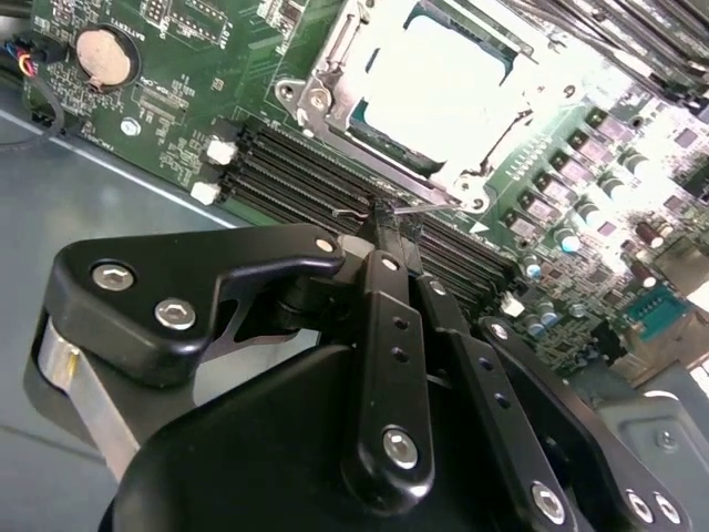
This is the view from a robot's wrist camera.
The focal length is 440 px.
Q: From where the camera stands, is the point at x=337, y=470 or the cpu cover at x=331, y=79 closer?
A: the point at x=337, y=470
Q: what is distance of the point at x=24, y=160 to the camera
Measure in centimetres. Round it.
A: 17 cm
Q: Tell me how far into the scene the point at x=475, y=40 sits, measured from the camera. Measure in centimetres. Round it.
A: 16 cm
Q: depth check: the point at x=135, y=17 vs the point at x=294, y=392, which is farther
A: the point at x=135, y=17
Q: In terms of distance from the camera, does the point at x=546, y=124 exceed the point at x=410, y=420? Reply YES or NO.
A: YES
